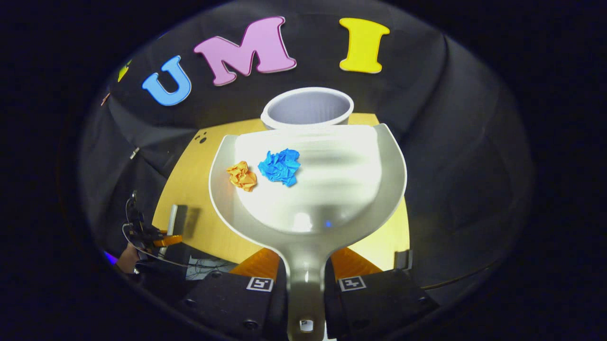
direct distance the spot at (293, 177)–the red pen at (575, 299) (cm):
not in this picture
pixel of the dustpan:
(331, 189)
the blue scrap z-depth (cm):
17.0
depth to the spot at (364, 148) (cm):
17.2
the spot at (204, 227) distance to camera (cm):
30.4
lens-to-orange scrap distance (cm):
16.7
